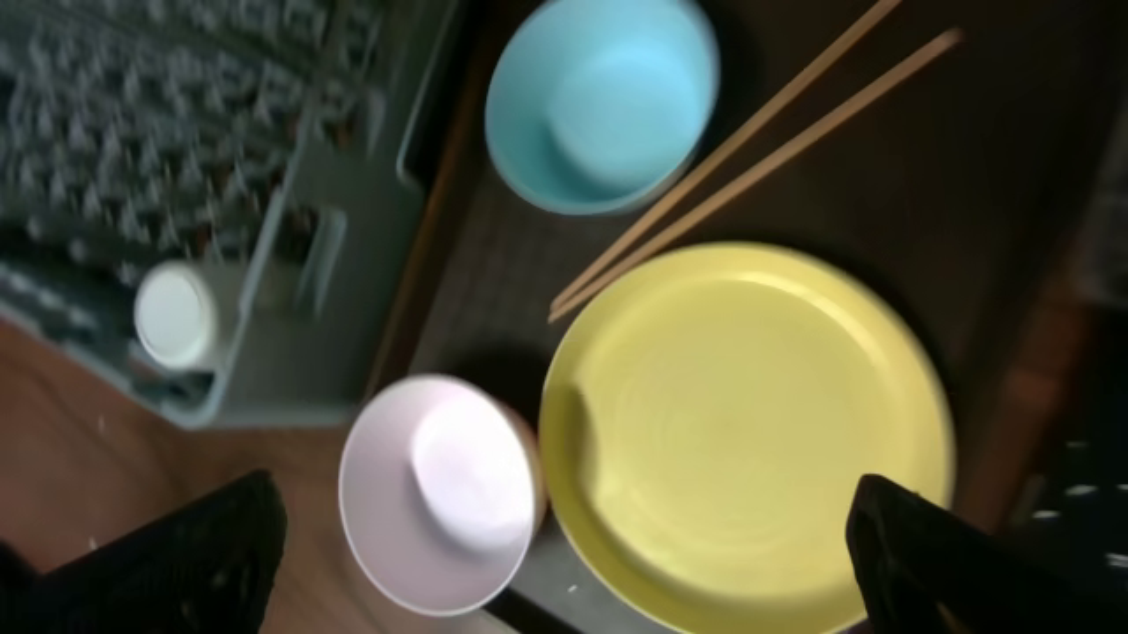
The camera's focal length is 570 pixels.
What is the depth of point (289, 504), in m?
0.39
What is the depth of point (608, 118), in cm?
32.7
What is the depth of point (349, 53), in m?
0.30
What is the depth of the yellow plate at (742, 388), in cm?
26.1
